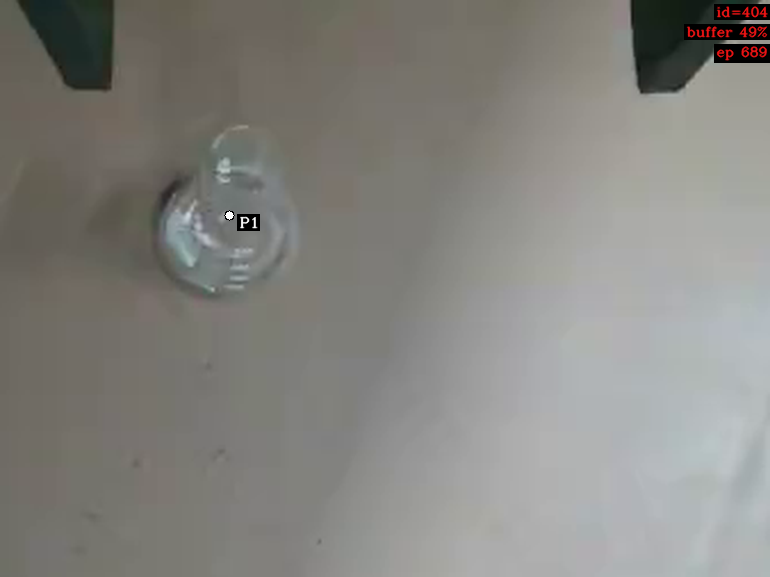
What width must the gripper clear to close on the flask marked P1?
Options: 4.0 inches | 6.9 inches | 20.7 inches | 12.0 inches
4.0 inches
